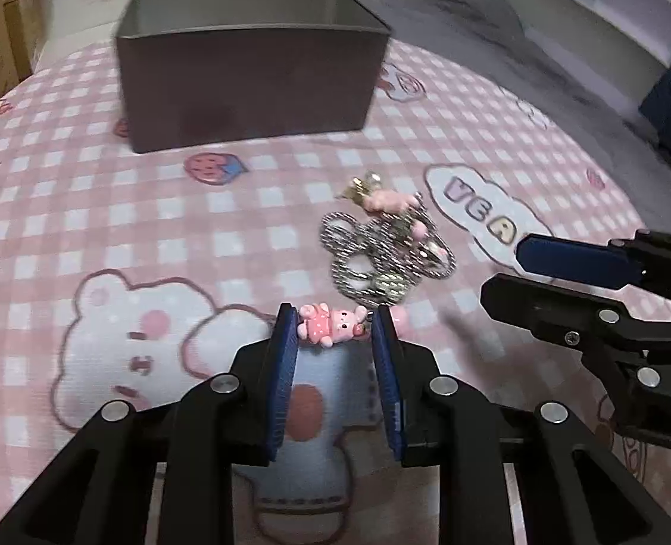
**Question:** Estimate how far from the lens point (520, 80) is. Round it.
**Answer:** Around 0.83 meters

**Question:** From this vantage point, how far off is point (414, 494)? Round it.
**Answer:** Around 0.11 meters

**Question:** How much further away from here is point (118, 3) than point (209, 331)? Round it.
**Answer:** Around 0.72 meters

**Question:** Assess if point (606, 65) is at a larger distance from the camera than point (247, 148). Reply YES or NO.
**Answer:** YES

